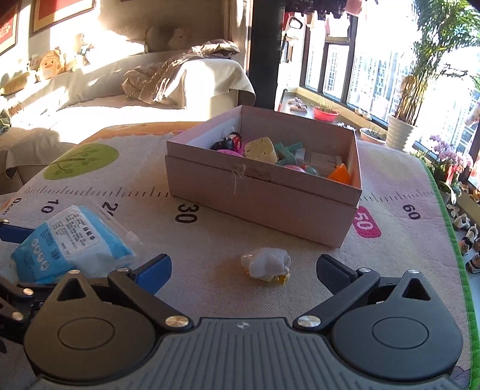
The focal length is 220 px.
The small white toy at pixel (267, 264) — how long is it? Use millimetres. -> 40 millimetres
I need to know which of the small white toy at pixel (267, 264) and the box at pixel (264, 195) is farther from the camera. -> the box
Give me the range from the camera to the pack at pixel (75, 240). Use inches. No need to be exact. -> 5 inches
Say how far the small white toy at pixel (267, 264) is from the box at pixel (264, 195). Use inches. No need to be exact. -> 3 inches
